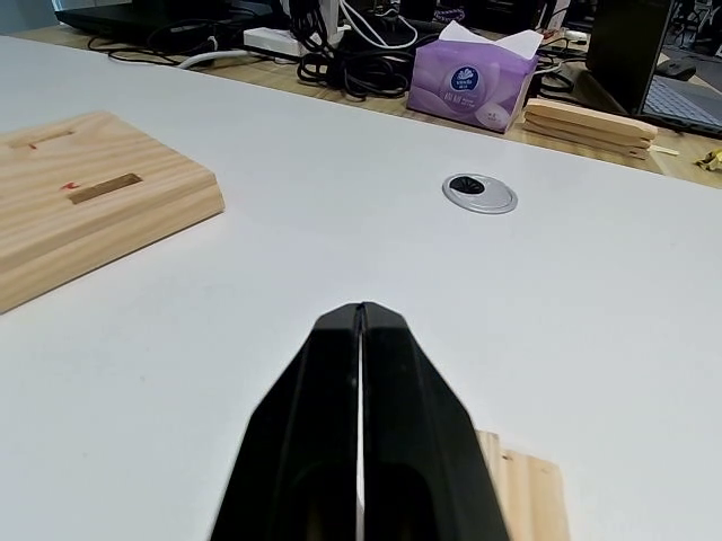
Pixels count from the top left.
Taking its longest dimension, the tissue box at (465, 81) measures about 12.2 centimetres.
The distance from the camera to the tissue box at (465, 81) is 37.0 centimetres.
